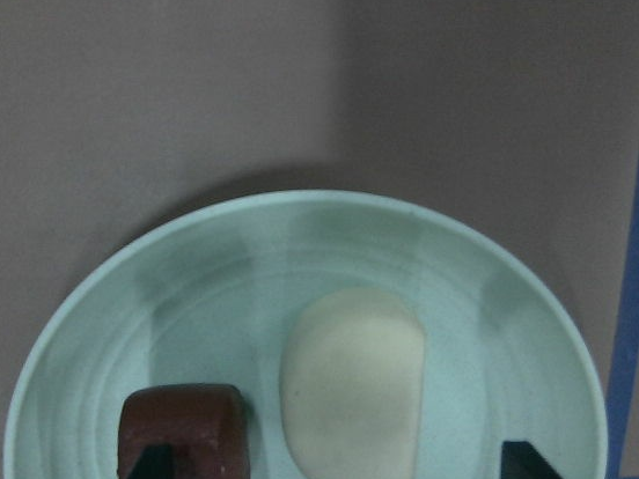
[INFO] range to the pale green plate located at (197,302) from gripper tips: 0.07 m
